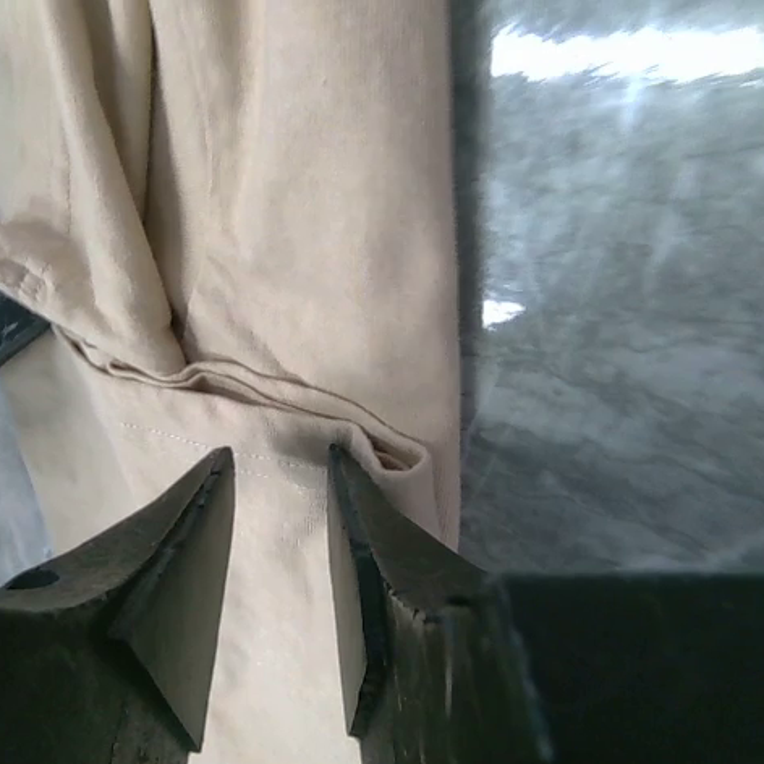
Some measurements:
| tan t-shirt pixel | 290,193 |
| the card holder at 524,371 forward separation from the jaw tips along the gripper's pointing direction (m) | Card holder not found. |
